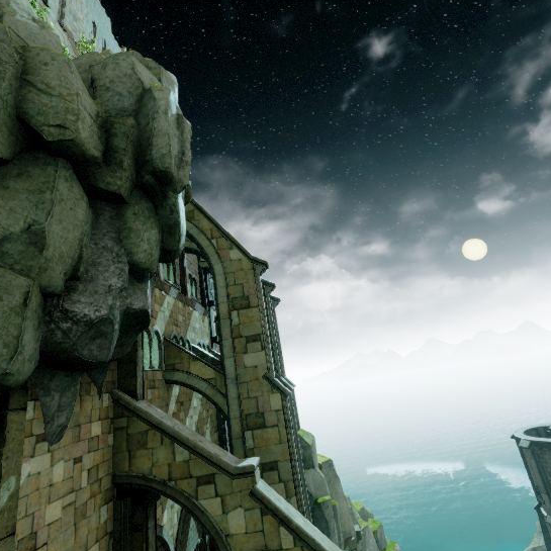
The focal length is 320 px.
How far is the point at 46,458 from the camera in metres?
8.09

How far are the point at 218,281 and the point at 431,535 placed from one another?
204 ft

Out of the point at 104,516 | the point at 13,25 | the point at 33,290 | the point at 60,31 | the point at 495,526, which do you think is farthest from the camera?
the point at 495,526

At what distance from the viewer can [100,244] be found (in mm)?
9310

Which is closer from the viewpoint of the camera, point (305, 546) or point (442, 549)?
point (305, 546)

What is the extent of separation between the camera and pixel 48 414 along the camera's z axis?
8262mm

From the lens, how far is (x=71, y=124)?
7.89m

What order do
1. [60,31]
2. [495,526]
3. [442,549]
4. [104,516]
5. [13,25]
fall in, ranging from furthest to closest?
[495,526]
[442,549]
[60,31]
[104,516]
[13,25]

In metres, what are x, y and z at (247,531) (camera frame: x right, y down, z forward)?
(-0.83, 7.45, 9.80)

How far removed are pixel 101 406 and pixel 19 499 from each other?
10.9 ft

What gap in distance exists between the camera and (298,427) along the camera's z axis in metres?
22.3

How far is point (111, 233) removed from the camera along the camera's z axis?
9.62 meters

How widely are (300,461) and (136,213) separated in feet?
50.2

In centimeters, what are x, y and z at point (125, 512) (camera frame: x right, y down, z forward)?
(-463, 728, 1036)

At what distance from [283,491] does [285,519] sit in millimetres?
4375

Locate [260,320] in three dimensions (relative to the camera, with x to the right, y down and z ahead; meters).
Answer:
(-0.74, 2.15, 15.77)

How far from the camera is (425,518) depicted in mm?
73120

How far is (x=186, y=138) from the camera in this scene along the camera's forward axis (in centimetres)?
1147

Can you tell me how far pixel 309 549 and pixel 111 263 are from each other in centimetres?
991

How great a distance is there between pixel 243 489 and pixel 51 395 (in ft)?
20.0

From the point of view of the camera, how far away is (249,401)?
48.5 ft

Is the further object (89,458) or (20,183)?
(89,458)

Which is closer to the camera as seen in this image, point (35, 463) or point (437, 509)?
point (35, 463)
